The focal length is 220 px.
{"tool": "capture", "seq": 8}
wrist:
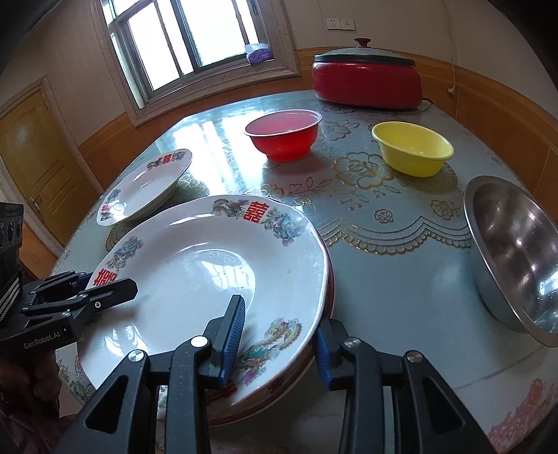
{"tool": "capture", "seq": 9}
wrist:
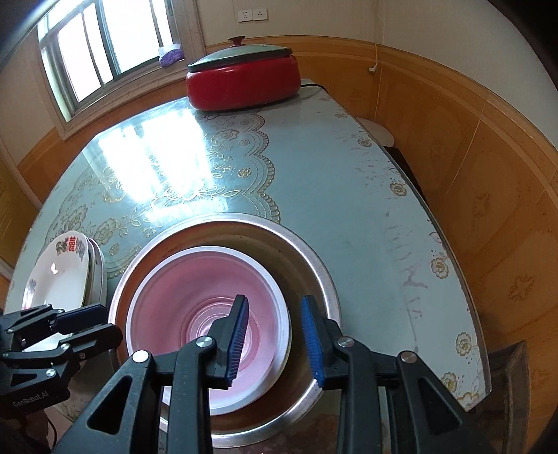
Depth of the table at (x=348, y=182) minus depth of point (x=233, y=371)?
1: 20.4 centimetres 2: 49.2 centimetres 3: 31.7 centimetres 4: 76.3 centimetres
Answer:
1
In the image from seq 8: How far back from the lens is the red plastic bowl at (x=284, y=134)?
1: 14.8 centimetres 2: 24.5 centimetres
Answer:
2
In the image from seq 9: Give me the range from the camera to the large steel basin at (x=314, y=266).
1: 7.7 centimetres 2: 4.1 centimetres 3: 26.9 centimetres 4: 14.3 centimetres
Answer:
4
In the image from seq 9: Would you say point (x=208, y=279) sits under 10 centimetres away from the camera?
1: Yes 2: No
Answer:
2
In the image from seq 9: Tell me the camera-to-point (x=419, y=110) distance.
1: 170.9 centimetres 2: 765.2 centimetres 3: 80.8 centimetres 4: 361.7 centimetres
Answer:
3
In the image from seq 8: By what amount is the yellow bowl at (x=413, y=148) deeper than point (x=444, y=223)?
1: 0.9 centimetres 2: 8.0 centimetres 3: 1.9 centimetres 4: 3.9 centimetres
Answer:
2
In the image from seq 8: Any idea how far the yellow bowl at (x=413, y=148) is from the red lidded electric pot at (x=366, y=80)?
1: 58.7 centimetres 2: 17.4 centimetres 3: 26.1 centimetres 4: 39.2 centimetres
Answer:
3
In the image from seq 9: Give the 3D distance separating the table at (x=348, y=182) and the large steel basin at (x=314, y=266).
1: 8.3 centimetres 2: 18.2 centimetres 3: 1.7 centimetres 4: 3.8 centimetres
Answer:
2
